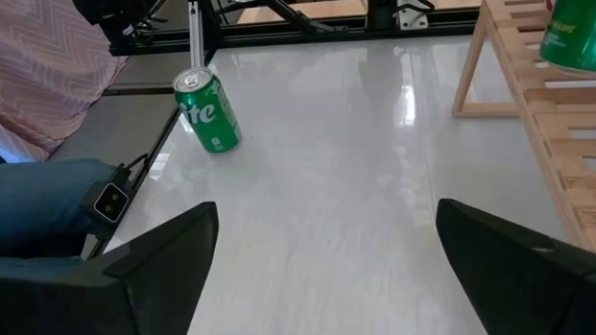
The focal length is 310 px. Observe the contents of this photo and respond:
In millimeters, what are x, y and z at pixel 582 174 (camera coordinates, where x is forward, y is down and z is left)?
(199, 4, -182)

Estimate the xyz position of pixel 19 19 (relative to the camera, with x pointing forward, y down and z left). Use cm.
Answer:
(149.0, -71.8, 135.0)

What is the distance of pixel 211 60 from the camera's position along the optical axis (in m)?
0.707

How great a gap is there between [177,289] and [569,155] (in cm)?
25.4

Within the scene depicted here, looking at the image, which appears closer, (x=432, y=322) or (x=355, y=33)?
(x=432, y=322)

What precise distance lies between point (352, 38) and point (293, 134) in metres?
0.295

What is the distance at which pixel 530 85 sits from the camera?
25.6 centimetres

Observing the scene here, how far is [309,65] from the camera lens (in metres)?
0.632

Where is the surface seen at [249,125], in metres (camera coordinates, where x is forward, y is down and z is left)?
(0.545, -0.074, 0.086)

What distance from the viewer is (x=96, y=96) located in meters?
1.897

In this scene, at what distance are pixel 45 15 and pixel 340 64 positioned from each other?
1792mm

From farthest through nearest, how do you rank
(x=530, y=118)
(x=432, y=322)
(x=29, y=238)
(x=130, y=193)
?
(x=29, y=238)
(x=130, y=193)
(x=432, y=322)
(x=530, y=118)

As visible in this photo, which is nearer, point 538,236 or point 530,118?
point 538,236

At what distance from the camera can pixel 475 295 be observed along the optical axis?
0.291 ft

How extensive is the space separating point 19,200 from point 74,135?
147.1 centimetres

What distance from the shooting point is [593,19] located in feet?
0.653

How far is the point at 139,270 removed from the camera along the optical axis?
6.5 cm

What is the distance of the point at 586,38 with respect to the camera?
204mm

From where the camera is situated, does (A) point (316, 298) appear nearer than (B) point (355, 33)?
Yes

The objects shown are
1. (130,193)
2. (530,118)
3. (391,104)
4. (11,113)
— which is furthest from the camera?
(11,113)

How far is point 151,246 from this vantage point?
0.239 ft

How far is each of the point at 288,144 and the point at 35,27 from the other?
5.944ft

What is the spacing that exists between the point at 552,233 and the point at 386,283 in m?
0.195
